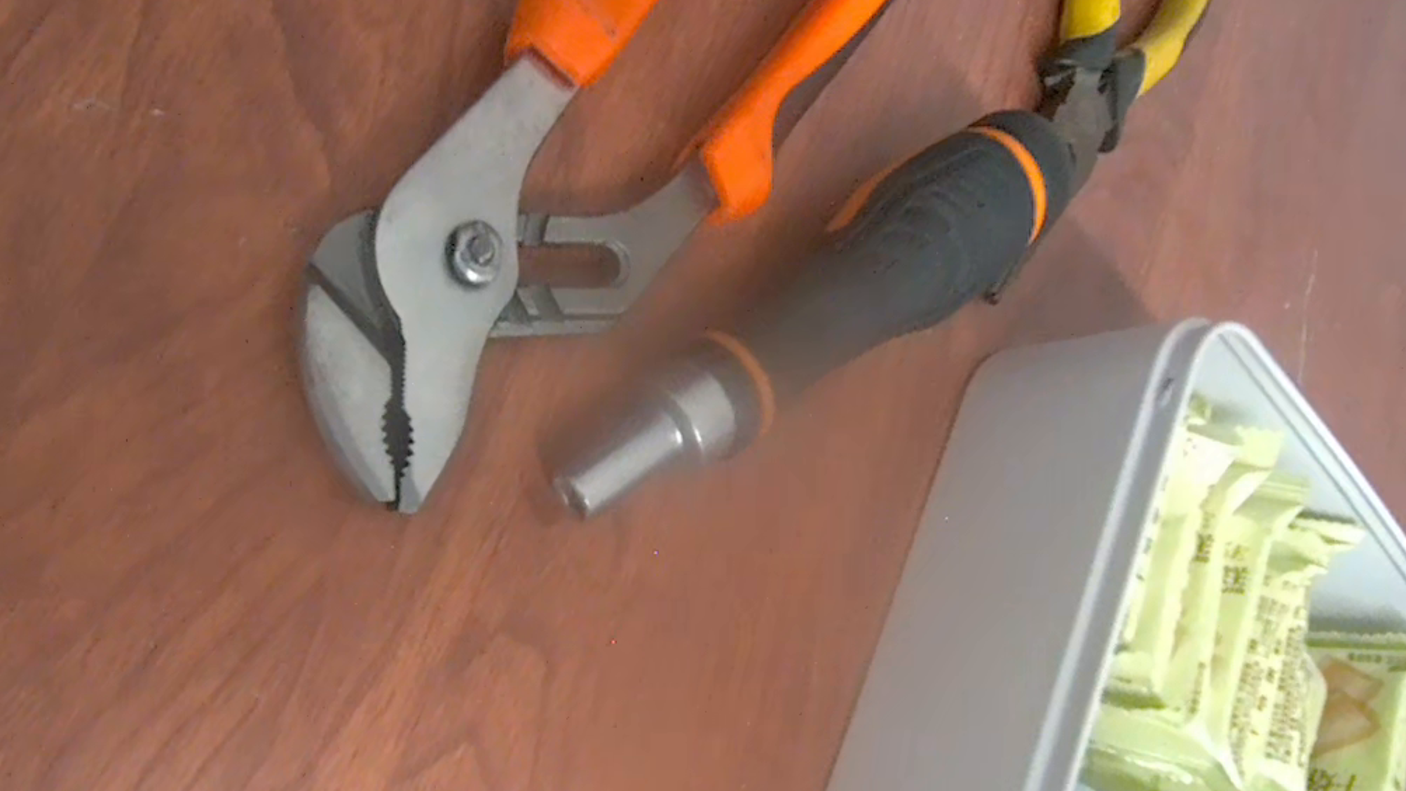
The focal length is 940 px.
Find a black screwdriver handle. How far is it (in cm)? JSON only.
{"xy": [931, 237], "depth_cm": 20.8}
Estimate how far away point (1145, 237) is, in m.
0.308
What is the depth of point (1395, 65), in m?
0.406
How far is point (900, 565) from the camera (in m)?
0.248
